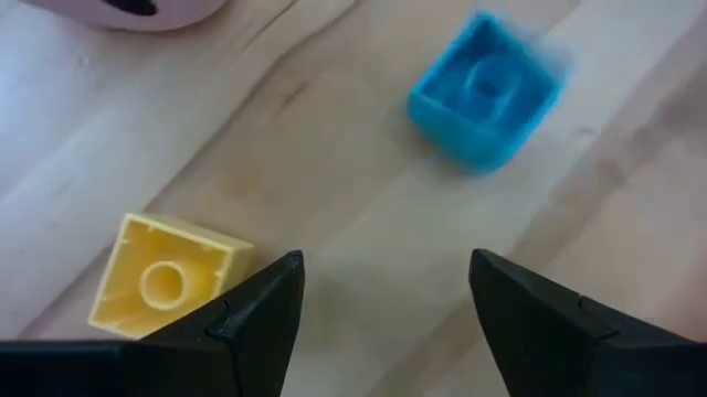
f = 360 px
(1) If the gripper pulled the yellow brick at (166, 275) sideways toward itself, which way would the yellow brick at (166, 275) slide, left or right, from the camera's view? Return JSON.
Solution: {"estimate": "right"}
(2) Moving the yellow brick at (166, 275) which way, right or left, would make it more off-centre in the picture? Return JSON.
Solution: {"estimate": "left"}
